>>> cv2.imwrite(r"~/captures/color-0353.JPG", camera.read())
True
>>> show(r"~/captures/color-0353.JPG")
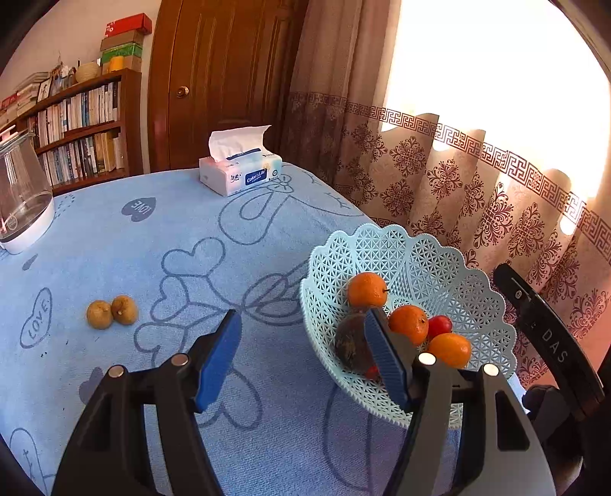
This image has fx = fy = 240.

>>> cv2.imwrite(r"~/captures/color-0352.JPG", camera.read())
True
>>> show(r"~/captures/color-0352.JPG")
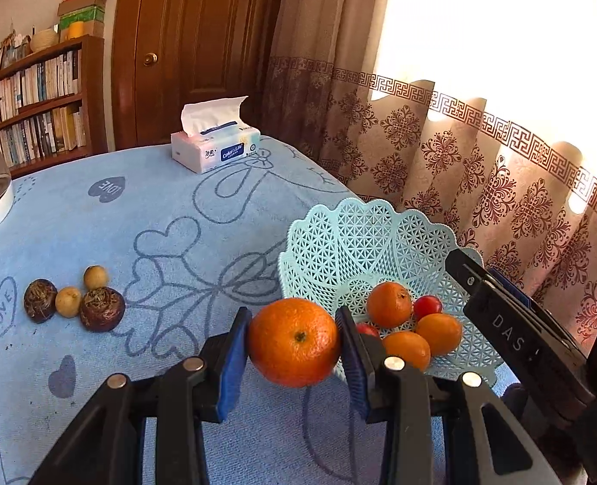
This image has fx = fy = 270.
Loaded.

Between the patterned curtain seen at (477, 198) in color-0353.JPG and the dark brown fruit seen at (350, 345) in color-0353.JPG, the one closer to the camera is the dark brown fruit.
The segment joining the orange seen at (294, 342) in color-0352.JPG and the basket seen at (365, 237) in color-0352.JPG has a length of 20.2 cm.
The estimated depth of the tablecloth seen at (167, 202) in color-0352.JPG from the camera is 30.1 cm.
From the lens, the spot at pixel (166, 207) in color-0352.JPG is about 29.3 cm away.
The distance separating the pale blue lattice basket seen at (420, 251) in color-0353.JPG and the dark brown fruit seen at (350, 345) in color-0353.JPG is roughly 16.0 cm.
